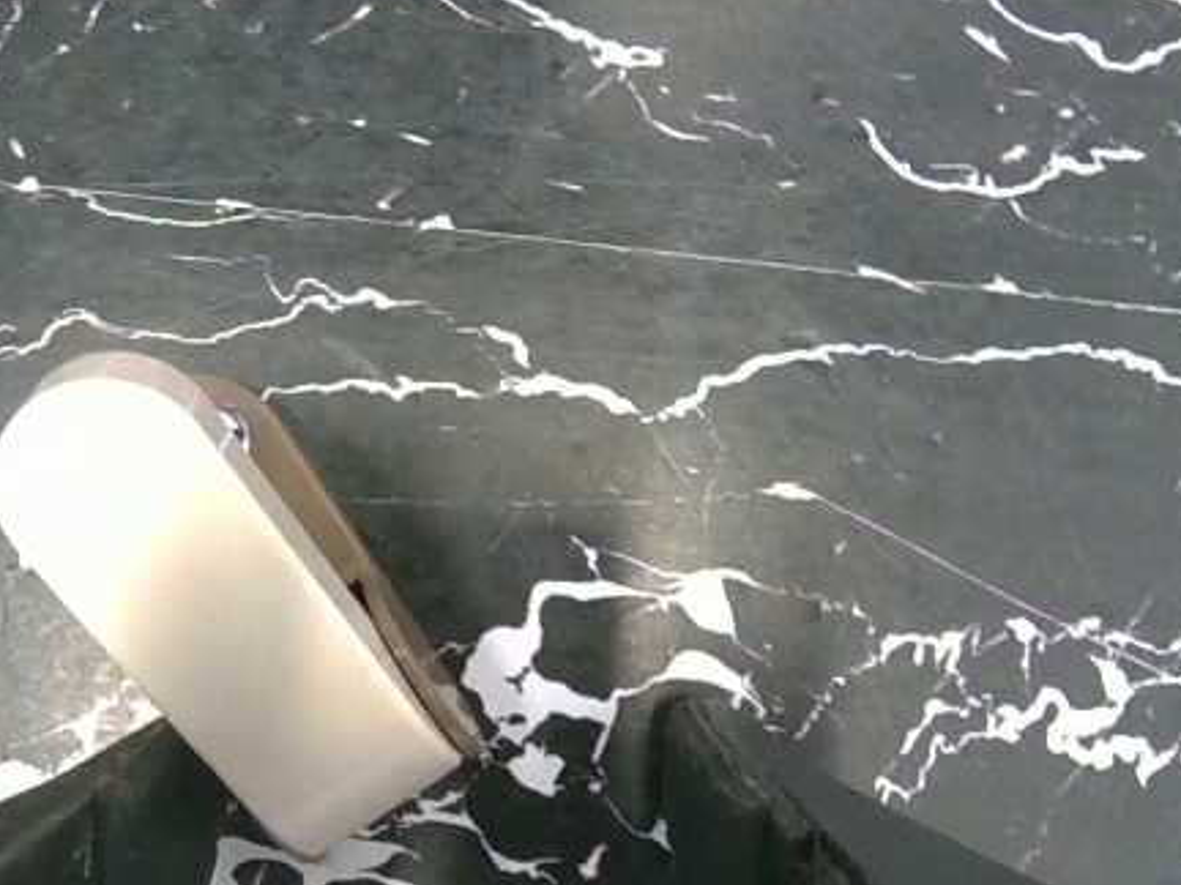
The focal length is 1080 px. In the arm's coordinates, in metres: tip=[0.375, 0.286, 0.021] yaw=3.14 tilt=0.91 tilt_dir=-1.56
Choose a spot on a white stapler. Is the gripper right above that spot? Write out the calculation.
White stapler: at (157, 495)
Going straight down, the gripper lands at: (444, 710)
Error right in the picture ≈ -0.026 m
Error up in the picture ≈ 0.024 m
Picture right, in the arm's axes = (cos(yaw), sin(yaw)) = (cos(3.14), sin(3.14)) = (-1.000, 0.002)
Picture up, in the arm's axes = (-sin(yaw), cos(yaw)) = (-0.002, -1.000)
Move = error right × picture right + error up × picture up = -0.026 × (-1.000, 0.002) + 0.024 × (-0.002, -1.000) = (0.026, -0.024) m
Goal = tip + move = (0.375, 0.286) + (0.026, -0.024) = (0.401, 0.262) m
Distance to move = √(0.026² + (-0.024)²) = 0.035 m
Lined up (within 0.02 m)? 0.035 ≥ 0.02, so no
